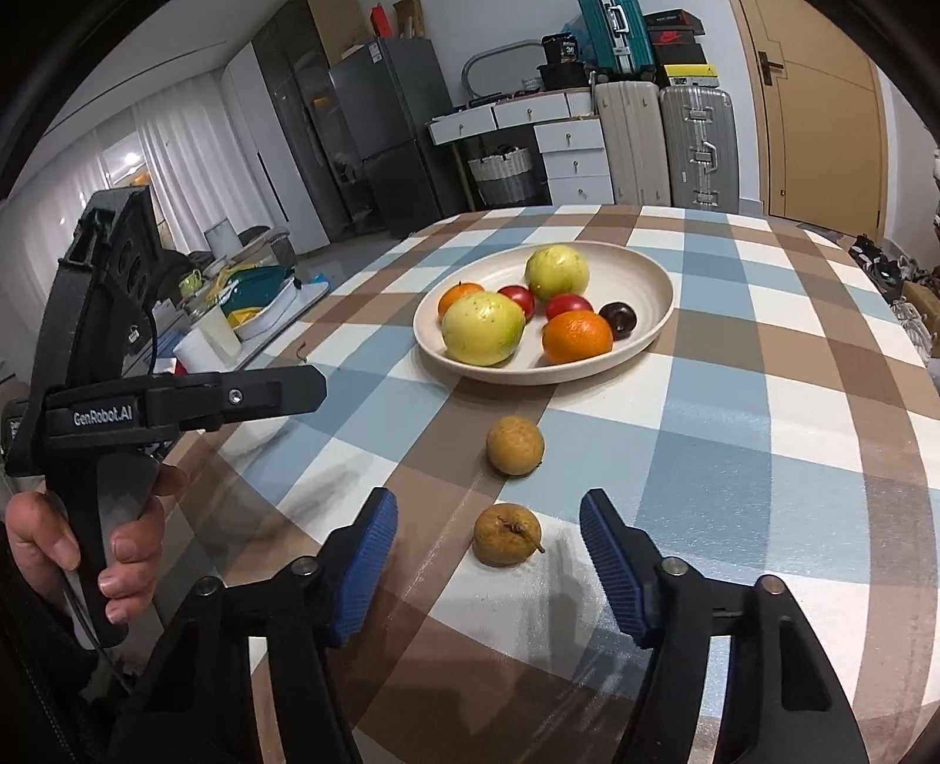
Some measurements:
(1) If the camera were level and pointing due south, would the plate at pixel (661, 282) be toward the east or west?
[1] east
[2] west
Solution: 2
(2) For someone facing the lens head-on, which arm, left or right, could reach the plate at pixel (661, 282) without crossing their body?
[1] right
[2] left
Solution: 2
